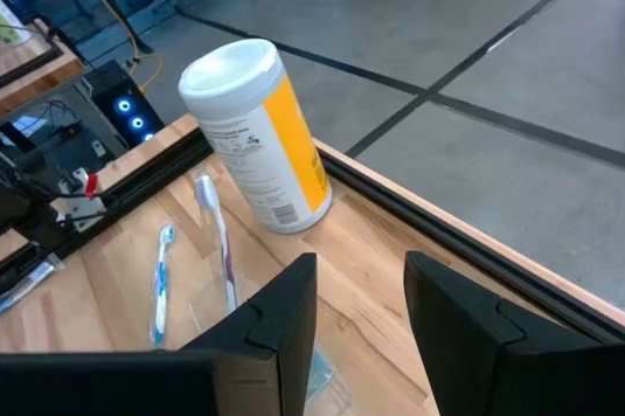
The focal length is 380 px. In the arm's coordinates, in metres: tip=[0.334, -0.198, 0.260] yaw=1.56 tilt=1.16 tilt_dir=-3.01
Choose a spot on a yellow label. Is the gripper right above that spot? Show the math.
Yellow label: at (297, 140)
Going straight down, the gripper lands: below the picture
Offset right in the picture ~ -0.092 m
Offset up in the picture ~ 0.277 m
Picture right, in the arm's axes = (cos(yaw), sin(yaw)) = (cos(1.56), sin(1.56)) = (0.011, 1.000)
Picture up, in the arm's axes = (-sin(yaw), cos(yaw)) = (-1.000, 0.011)
Move = offset right * picture right + offset up * picture up = -0.092 * (0.011, 1.000) + 0.277 * (-1.000, 0.011) = (-0.278, -0.089) m
Target = tip + move = (0.334, -0.198) + (-0.278, -0.089) = (0.056, -0.287) m
Distance to move = sqrt((-0.278)**2 + (-0.089)**2) = 0.292 m
Lined up (within 0.02 m)? 0.292 >= 0.02, so no
